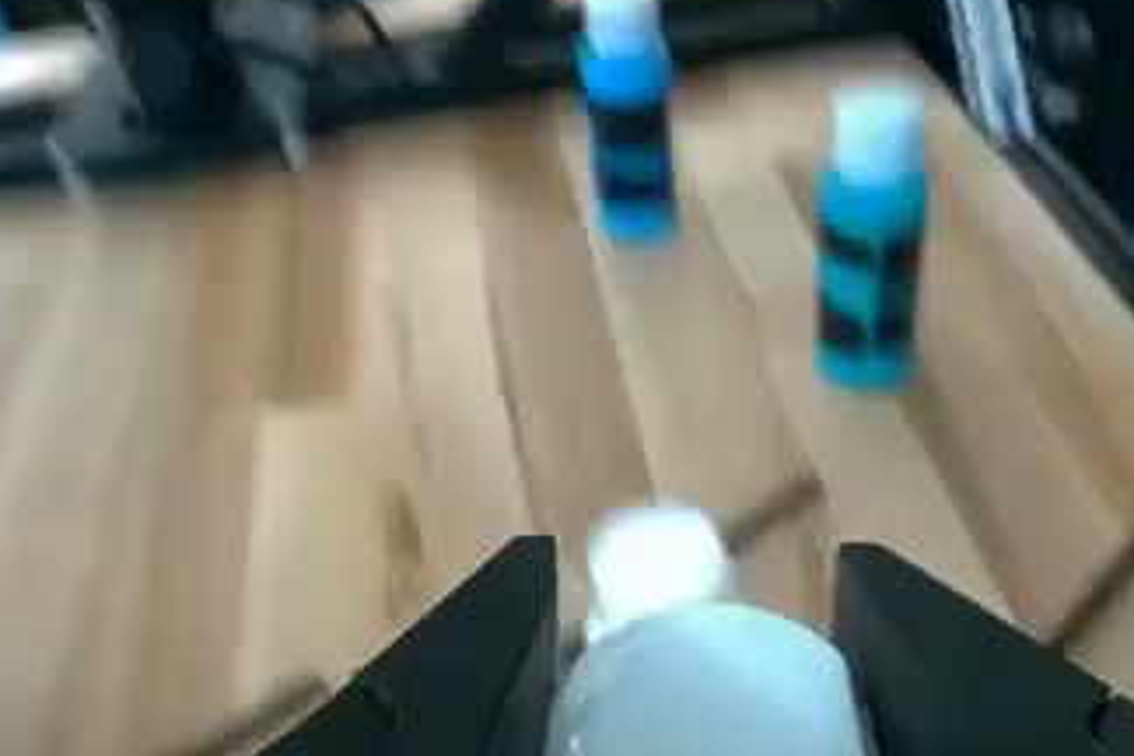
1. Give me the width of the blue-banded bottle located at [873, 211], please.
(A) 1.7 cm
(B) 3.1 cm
B
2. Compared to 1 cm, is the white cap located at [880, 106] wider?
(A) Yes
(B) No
A
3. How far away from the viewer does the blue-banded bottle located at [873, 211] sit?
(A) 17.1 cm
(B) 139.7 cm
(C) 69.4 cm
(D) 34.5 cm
D
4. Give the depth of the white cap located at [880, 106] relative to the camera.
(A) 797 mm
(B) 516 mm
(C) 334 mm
C
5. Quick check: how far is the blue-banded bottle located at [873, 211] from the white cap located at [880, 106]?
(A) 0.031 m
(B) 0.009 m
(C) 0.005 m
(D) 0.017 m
A
